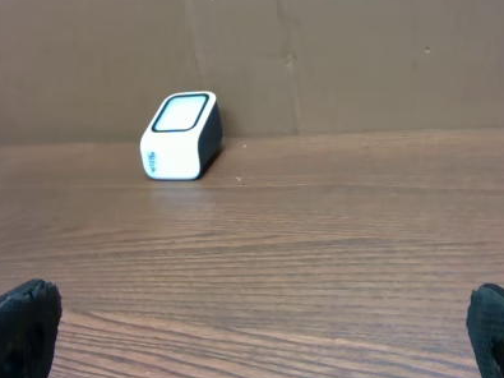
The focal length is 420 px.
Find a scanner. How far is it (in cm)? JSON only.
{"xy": [181, 133], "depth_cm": 56.3}
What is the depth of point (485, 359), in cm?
8.8
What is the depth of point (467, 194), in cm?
43.8
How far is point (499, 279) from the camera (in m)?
0.329
